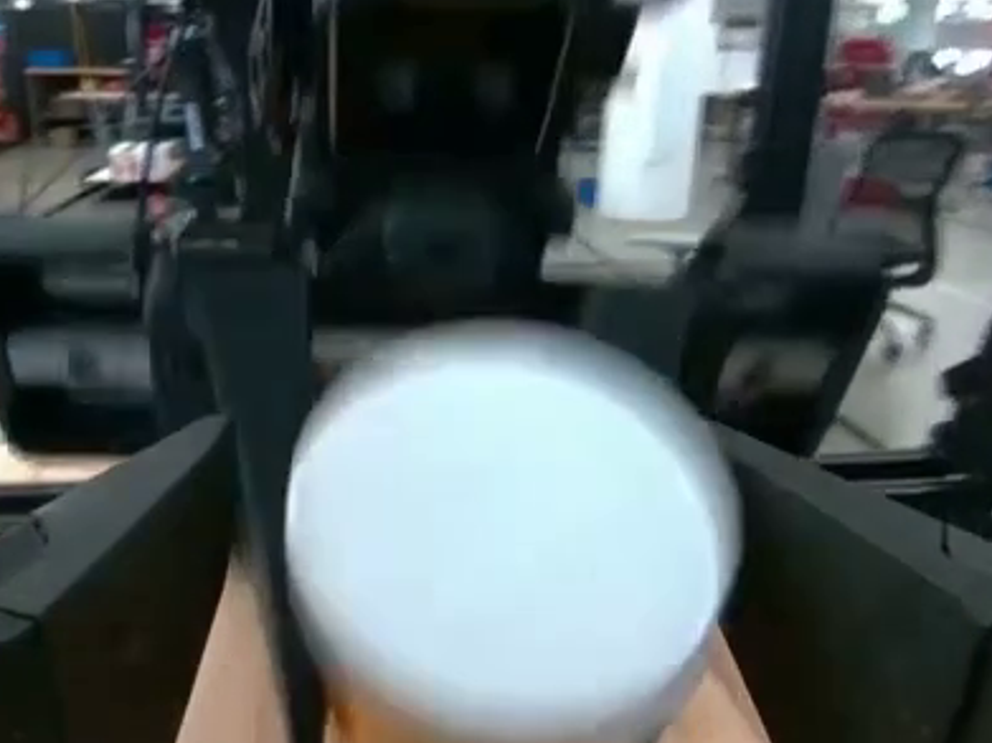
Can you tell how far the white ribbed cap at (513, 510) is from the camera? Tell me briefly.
Approximately 8.3 centimeters.
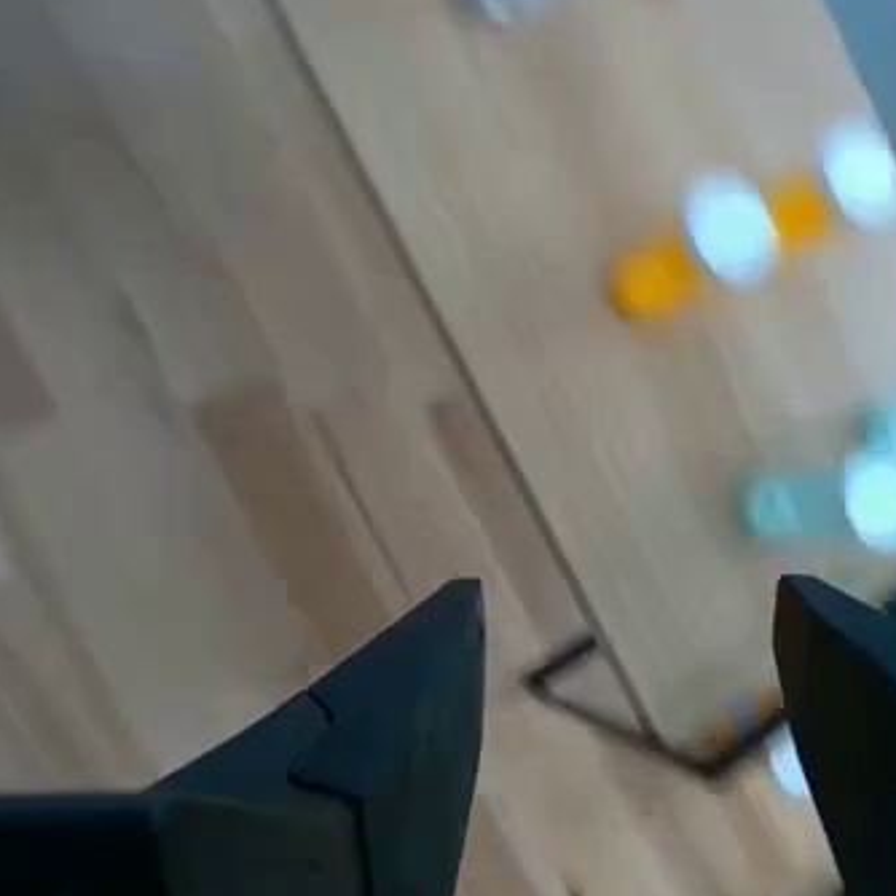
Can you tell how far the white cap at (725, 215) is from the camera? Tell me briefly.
Approximately 23.0 centimeters.
